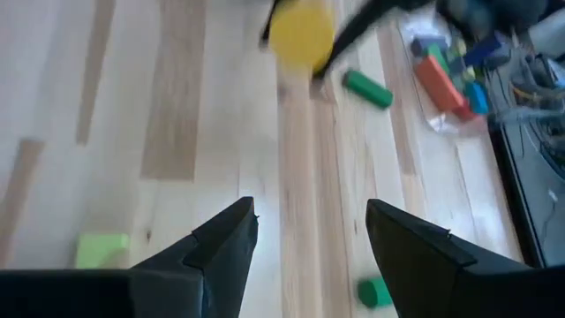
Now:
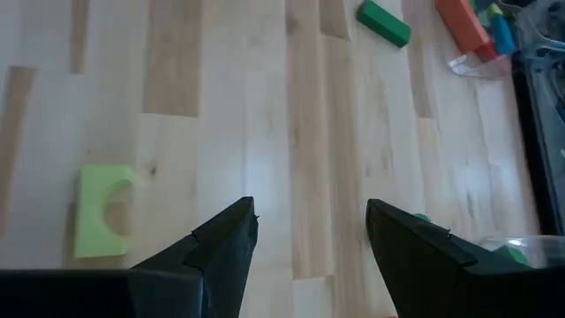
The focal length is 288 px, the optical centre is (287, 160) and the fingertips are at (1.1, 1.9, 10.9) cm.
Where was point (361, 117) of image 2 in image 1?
[348, 175]
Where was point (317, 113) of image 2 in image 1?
[306, 173]
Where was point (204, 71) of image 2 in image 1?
[200, 137]
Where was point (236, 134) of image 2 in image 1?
[229, 196]
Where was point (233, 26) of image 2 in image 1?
[229, 94]
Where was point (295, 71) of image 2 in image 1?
[286, 135]
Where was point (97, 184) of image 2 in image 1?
[93, 254]
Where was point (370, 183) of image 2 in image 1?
[358, 240]
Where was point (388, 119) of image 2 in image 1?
[374, 177]
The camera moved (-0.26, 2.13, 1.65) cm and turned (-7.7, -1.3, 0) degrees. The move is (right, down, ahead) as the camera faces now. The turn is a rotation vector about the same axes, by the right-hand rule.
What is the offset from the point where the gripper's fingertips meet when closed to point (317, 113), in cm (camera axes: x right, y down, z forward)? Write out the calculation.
Match in image 1: (306, 173)
Lens distortion: small
With the camera's turn undone = (306, 173) rotated by (7.7, 1.3, 0) degrees = (313, 134)
Parallax in y = 134 - 113 = 21 px
Pixels from centre = 134 - 160 = -26 px
Depth = (focal length * move down - pixels from centre * move ahead) / parallax = (288 * 2.13 - (-26) * 1.65) / 21 = (613.44 - (-42.9)) / 21 = 656.34 / 21 = 31.3 cm
Right of the camera = (x - centre x) * depth / focal length = (317 - 287) * 31.3 / 288 = 3.3 cm
Down from the camera = (y - centre y) * depth / focal length = (113 - 160) * 31.3 / 288 = -5.1 cm
From the fingertips = (right, down, depth) - fingertips = (3.3, -5.1, 31.3) - (1.1, 1.9, 10.9) = (2.2, -7.0, 20.4) cm
Between the fingers? no
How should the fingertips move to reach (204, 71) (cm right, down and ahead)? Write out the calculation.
Match in image 1: (200, 137)
Lens distortion: small
With the camera's turn undone = (200, 137) rotated by (7.7, 1.3, 0) degrees = (205, 98)
Parallax in y = 98 - 71 = 27 px
Pixels from centre = 98 - 160 = -62 px
Depth = (focal length * move down - pixels from centre * move ahead) / parallax = (288 * 2.13 - (-62) * 1.65) / 27 = (613.44 - (-102.3)) / 27 = 715.74 / 27 = 26.5 cm
Right of the camera = (x - centre x) * depth / focal length = (204 - 287) * 26.5 / 288 = -7.6 cm
Down from the camera = (y - centre y) * depth / focal length = (71 - 160) * 26.5 / 288 = -8.2 cm
From the fingertips = (right, down, depth) - fingertips = (-7.6, -8.2, 26.5) - (1.1, 1.9, 10.9) = (-8.7, -10.1, 15.6) cm
Between the fingers? no
